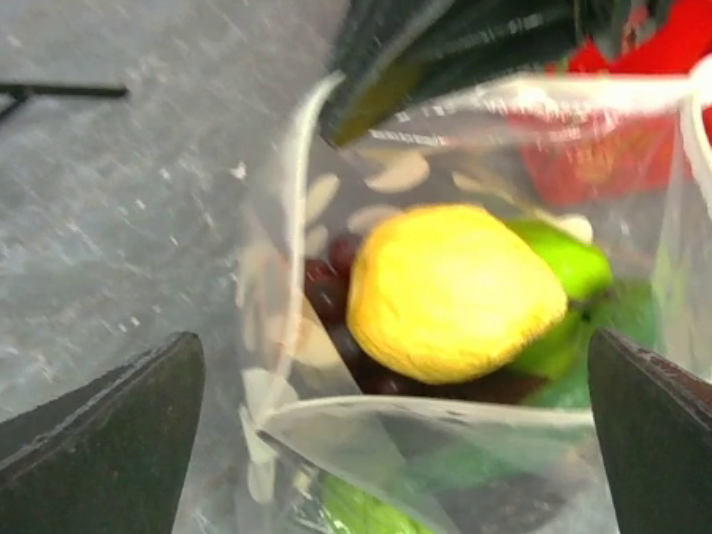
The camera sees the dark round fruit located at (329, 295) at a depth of 28.8 centimetres.
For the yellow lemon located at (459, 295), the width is 7.2 centimetres.
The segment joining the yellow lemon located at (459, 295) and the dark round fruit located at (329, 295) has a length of 6.2 centimetres.
